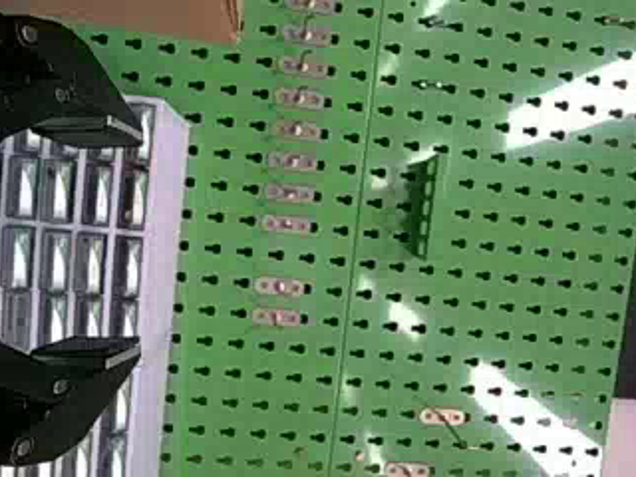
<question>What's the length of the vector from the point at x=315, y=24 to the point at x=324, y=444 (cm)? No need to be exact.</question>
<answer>Around 82 cm.</answer>
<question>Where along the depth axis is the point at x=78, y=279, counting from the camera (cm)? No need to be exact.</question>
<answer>Around 61 cm.</answer>
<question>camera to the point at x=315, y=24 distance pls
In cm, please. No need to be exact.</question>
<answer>Around 81 cm.</answer>
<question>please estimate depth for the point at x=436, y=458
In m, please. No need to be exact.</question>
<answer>Around 0.87 m.</answer>
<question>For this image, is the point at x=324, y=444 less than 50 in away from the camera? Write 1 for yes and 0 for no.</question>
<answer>1</answer>
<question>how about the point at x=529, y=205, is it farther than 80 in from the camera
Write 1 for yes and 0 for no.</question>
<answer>0</answer>
